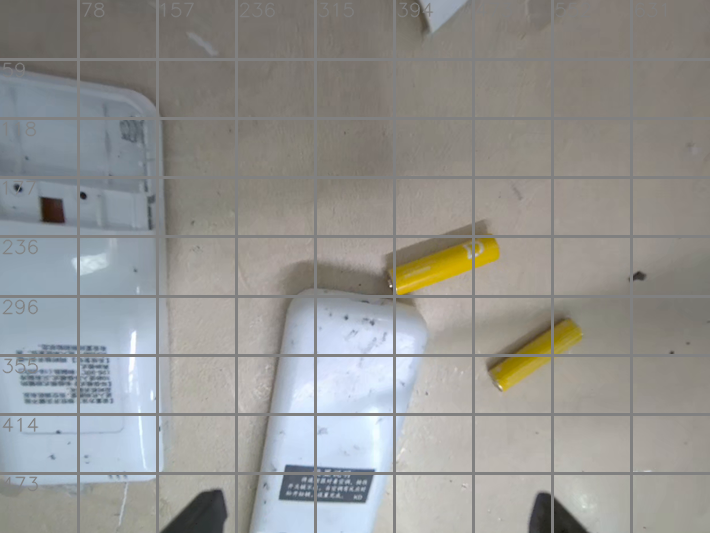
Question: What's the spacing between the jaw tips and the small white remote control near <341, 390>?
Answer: Estimated at 2.2 inches.

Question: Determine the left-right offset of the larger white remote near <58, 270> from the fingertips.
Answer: Should be 3.6 inches left.

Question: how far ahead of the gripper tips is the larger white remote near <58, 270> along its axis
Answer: Estimated 1.8 inches.

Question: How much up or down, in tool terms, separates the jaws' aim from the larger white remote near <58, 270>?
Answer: You need 1.6 inches up.

